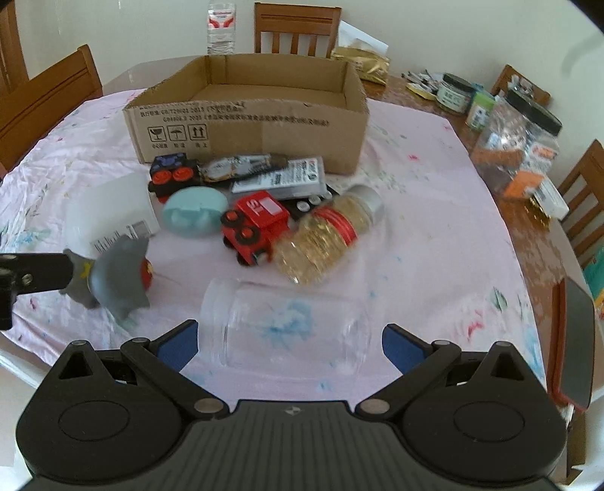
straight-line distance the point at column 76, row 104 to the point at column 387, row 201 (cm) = 75.7
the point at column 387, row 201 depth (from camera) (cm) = 27.1
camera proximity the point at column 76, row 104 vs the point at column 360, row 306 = point at column 360, row 306
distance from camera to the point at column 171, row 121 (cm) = 23.9
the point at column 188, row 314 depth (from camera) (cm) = 18.9
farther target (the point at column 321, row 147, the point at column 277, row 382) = point at column 321, row 147
